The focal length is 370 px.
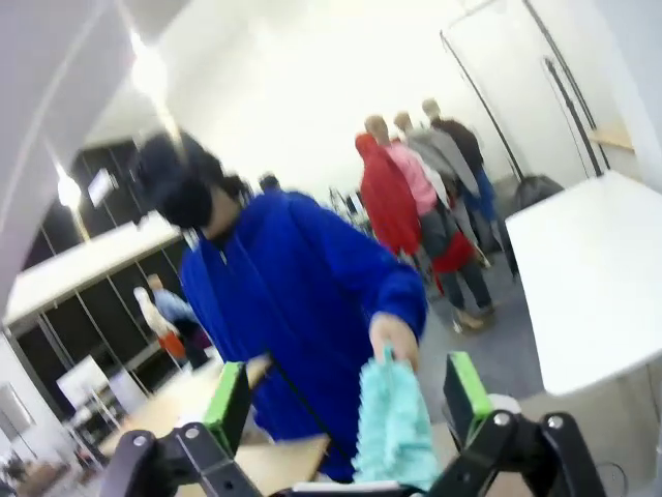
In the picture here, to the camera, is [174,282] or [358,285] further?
[174,282]

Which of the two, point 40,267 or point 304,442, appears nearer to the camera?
point 304,442

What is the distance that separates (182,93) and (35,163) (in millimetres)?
4022

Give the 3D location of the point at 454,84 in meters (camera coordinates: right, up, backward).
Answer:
(1.303, 1.839, -3.508)

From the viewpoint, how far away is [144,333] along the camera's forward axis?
6.073m

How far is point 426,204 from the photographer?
7.270 ft

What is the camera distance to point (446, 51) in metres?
3.289

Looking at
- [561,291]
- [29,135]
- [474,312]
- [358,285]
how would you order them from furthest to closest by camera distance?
[474,312]
[29,135]
[561,291]
[358,285]

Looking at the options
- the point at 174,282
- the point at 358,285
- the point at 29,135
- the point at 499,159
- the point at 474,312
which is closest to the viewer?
the point at 358,285

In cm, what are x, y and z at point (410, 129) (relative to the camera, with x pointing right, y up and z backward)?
(65.6, 107.1, -294.5)

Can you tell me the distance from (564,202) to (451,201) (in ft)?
5.339

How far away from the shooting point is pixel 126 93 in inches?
171.60

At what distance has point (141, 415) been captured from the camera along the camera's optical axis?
63.9 cm

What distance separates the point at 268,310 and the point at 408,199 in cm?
163.3

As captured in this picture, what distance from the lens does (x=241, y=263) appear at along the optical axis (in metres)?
0.794

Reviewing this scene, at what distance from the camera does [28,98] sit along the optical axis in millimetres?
1171

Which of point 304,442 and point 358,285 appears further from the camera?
point 358,285

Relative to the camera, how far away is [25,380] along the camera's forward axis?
423.6cm

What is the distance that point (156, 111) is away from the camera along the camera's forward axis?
5.297 meters

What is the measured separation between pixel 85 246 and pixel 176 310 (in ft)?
8.513

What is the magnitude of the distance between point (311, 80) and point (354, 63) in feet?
1.935

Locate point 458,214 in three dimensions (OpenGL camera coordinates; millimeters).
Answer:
(1058, 360, -2968)

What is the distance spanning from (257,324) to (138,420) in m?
0.332
